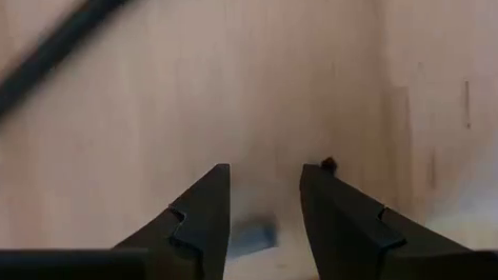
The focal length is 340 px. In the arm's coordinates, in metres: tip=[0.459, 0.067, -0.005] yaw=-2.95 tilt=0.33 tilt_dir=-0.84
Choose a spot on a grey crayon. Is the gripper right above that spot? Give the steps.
Grey crayon: at (253, 236)
Going straight down, the gripper lands at: (270, 177)
Offset right in the image ≈ -0.005 m
Offset up in the image ≈ -0.018 m
Image right, in the arm's axes = (cos(yaw), sin(yaw)) = (cos(-2.95), sin(-2.95)) = (-0.982, -0.190)
Image up, in the arm's axes = (-sin(yaw), cos(yaw)) = (0.190, -0.982)
Move = offset right × image right + offset up × image up = -0.005 × (-0.982, -0.190) + (-0.018) × (0.190, -0.982) = (0.001, 0.019) m
New position = tip + move = (0.459, 0.067) + (0.001, 0.019) = (0.460, 0.086) m
Distance to move = √(0.001² + 0.019²) = 0.019 m
Lined up (within 0.02 m)? 0.019 < 0.02, so yes
